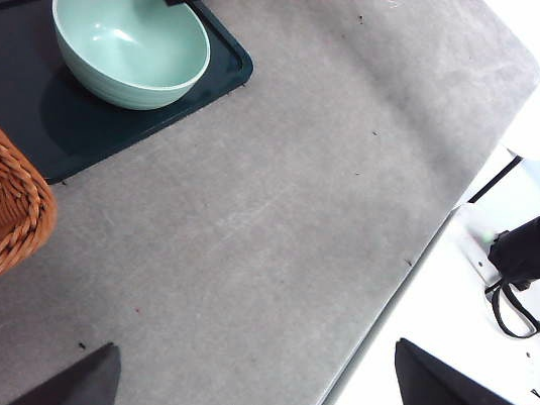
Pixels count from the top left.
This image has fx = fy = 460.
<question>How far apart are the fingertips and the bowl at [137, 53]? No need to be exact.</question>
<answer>37 cm in a straight line.</answer>
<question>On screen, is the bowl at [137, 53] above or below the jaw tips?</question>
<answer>In the image, the bowl at [137, 53] is above the jaw tips.</answer>
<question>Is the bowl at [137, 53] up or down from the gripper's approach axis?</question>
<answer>It's up in the gripper's frame.</answer>
